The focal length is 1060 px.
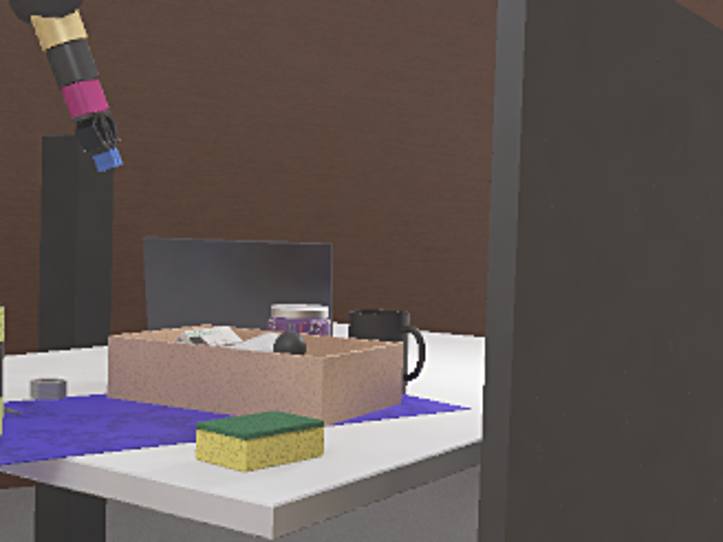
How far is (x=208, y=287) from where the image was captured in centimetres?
167.9

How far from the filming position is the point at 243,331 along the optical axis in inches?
55.72

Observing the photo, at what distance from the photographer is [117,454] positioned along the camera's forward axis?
97.5 centimetres

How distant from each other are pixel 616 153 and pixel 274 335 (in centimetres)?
58.6

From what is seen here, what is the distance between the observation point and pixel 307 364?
1143mm

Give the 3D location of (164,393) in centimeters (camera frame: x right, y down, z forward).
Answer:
(-23.2, 14.4, 123.5)

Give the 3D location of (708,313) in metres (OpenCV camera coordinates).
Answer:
(0.348, 0.043, 1.082)

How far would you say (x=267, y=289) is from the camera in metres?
1.668

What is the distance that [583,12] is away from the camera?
2.528 feet

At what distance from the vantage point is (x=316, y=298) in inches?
65.45

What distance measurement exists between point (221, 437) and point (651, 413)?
381 mm

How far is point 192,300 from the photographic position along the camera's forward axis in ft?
5.542

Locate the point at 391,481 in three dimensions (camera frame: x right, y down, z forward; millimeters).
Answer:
(27, 193, 972)

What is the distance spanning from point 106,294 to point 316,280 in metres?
1.109

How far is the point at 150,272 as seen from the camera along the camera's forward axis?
1.684 m
